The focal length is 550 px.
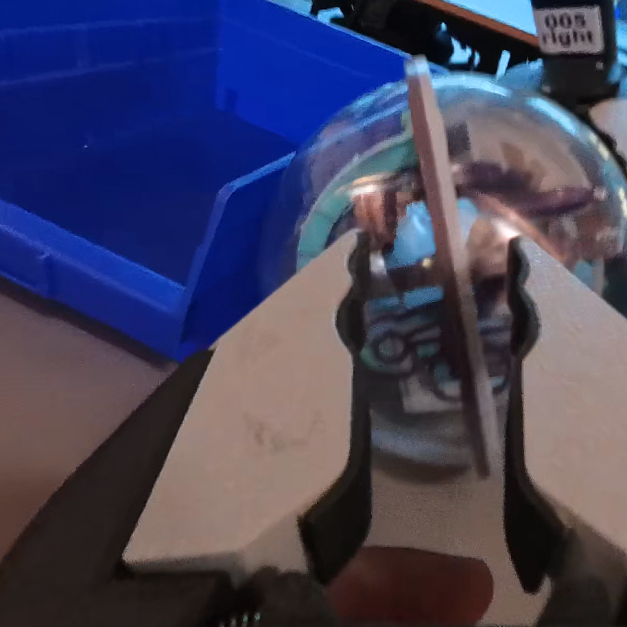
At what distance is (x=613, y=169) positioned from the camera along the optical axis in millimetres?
162

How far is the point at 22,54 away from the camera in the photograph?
0.360 m

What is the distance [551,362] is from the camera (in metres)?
0.084

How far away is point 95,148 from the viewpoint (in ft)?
1.384

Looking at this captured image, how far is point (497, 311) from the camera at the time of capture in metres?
0.150

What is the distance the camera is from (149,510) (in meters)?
0.076

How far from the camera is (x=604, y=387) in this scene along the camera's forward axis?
0.078m

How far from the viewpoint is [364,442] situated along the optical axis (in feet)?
0.258

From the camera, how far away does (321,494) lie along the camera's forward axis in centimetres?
7.2
